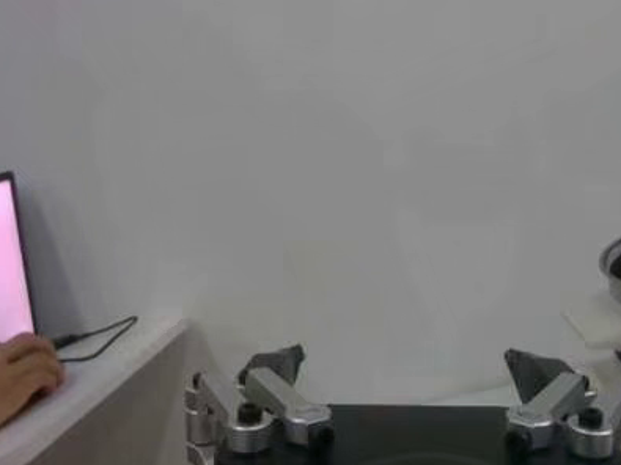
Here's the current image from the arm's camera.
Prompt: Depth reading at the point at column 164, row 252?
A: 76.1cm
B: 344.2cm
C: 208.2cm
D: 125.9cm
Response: A: 76.1cm

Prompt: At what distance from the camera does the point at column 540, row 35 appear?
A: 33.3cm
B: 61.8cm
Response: B: 61.8cm

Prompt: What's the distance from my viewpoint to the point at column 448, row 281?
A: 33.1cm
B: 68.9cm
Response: B: 68.9cm

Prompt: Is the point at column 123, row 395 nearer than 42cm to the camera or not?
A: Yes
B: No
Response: B: No

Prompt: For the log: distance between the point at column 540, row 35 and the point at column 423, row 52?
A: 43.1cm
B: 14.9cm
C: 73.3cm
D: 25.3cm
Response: B: 14.9cm

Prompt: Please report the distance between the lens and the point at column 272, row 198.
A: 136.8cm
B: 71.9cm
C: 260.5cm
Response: B: 71.9cm

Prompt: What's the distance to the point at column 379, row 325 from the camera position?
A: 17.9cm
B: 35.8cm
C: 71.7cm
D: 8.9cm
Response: C: 71.7cm

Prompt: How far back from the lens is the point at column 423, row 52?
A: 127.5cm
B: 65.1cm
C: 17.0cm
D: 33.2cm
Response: B: 65.1cm

